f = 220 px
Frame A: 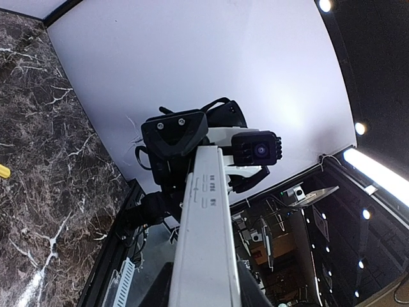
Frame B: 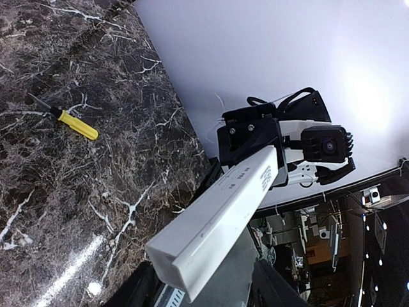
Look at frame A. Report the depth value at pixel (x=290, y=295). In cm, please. 432.6 centimeters.
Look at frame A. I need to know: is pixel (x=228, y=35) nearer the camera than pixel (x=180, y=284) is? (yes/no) No.
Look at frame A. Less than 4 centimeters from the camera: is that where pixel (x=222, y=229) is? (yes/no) No.
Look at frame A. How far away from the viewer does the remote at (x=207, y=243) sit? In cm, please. 8.8 centimeters.
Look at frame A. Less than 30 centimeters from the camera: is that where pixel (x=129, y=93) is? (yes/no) No.
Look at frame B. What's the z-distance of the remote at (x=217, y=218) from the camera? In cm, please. 10.9 centimeters.
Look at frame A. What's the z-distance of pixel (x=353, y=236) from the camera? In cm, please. 346.9 centimeters.
